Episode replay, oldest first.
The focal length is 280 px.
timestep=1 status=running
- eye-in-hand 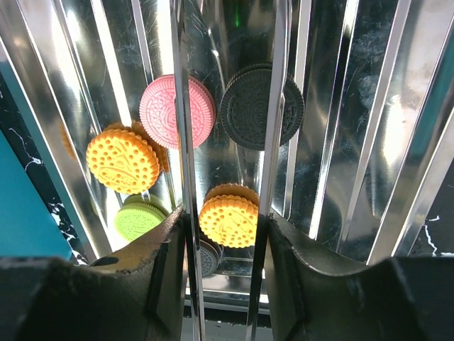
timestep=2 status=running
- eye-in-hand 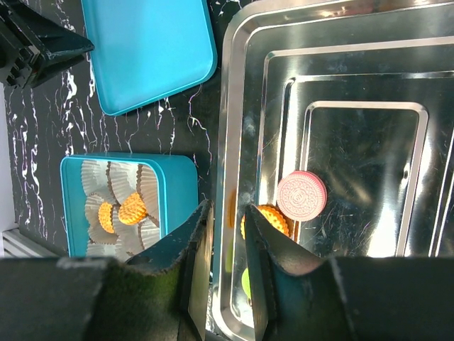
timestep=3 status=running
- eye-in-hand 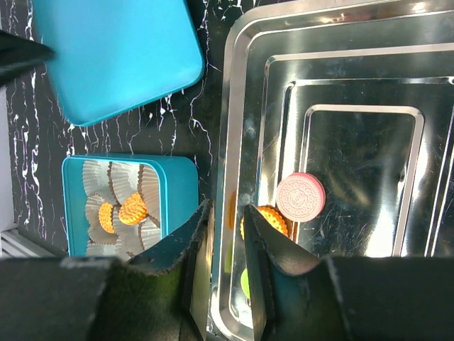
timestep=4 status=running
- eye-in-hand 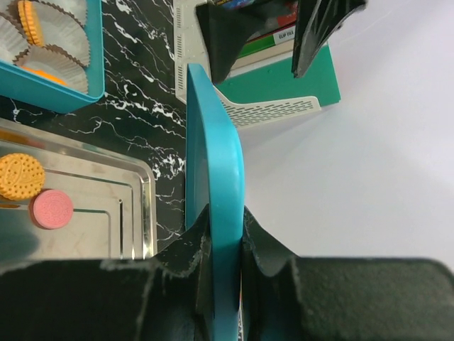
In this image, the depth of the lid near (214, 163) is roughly 9.1 cm.
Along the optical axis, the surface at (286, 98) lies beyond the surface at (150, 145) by 15.3 cm.
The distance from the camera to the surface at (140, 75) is 50.5 cm.
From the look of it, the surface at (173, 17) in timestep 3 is 29.1 cm from the camera.
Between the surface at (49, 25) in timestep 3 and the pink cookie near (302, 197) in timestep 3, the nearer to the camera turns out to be the pink cookie near (302, 197) in timestep 3.
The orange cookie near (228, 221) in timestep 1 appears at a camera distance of 19.7 cm.
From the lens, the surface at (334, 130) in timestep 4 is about 69.2 cm away.
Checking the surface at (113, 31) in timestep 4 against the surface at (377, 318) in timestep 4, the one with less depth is the surface at (377, 318) in timestep 4.
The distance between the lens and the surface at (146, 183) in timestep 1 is 19.0 cm.
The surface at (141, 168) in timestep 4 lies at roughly 45.0 cm from the camera.
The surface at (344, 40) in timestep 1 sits 13.7 cm from the camera.
